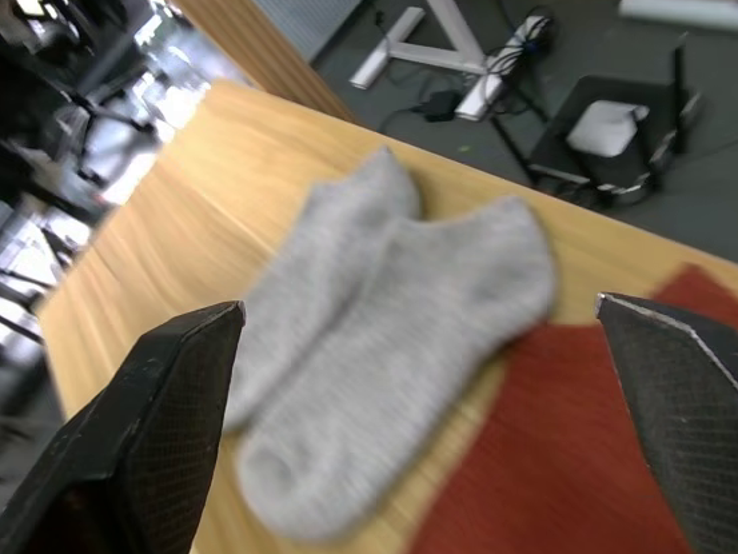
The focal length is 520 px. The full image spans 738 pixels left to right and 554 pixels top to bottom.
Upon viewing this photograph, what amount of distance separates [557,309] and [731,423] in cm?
15.7

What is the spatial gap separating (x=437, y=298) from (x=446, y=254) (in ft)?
0.08

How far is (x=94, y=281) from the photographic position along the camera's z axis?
1.631 feet

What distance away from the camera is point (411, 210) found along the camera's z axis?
0.28 metres

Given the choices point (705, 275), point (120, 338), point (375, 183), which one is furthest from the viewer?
point (120, 338)

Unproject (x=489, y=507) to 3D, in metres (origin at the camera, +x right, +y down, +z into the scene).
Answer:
(0.044, 0.084, 0.191)

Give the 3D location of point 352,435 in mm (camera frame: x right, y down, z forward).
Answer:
(-7, 71, 237)

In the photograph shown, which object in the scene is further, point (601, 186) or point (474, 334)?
point (601, 186)

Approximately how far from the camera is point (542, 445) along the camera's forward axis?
7.52 inches

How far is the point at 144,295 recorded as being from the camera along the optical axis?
43.6 centimetres

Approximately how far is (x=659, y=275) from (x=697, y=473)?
147mm

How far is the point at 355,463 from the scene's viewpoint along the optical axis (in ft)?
0.76

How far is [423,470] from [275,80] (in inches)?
14.41

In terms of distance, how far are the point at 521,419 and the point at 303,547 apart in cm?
12.0

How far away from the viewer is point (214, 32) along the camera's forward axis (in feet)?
1.33

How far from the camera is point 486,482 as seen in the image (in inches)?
7.77

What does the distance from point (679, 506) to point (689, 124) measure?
1017mm

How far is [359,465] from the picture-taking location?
0.23 meters

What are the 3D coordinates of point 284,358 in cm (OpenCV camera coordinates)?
(-4.5, 4.3, 28.0)

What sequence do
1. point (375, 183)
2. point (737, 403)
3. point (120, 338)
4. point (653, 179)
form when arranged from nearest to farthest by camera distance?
point (737, 403) < point (375, 183) < point (120, 338) < point (653, 179)

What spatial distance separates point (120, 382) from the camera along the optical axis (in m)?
0.07

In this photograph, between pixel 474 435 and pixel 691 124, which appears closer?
pixel 474 435

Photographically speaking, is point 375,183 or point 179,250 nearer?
point 375,183
